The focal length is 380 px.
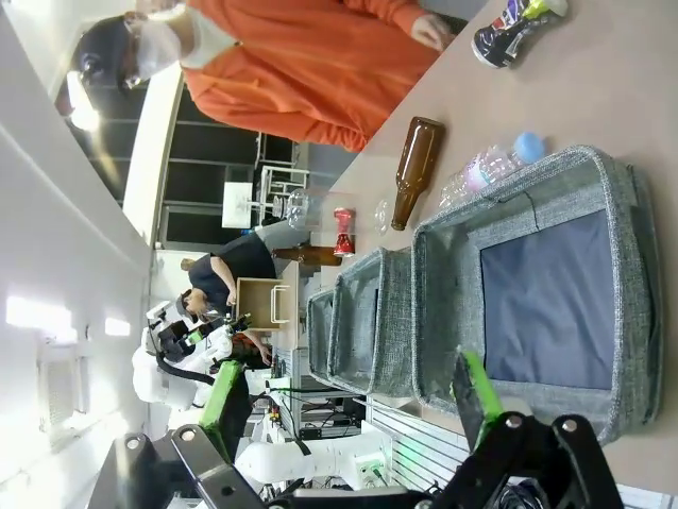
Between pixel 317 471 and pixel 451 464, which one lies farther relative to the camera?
pixel 317 471

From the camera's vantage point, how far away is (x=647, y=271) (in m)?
0.228

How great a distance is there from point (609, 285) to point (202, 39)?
859 mm

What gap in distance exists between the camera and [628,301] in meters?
0.206

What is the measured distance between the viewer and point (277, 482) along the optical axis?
0.930 meters

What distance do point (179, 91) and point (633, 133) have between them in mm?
7005

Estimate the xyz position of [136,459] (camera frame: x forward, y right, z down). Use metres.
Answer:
(0.083, -0.054, 0.055)

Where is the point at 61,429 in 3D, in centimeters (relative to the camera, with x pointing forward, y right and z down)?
(232.0, -227.0, 141.3)

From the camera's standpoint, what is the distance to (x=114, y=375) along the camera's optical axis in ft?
12.627

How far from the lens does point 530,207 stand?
37.2cm

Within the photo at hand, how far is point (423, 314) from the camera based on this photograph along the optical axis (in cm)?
46.2

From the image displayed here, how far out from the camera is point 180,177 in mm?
5926

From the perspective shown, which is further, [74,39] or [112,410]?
[74,39]

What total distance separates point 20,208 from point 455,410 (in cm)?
275.6

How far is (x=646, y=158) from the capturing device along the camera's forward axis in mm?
243

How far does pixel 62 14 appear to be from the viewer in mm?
3547

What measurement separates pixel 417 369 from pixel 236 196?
14.834 ft

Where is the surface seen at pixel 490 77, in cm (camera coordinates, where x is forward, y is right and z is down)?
(45.7, 20.4, -24.1)

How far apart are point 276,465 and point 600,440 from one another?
89.9 cm

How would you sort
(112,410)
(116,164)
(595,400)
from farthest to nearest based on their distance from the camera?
(116,164) > (112,410) > (595,400)

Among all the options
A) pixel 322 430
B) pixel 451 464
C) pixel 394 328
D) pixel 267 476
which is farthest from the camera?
pixel 322 430

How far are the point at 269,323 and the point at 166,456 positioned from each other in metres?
2.855
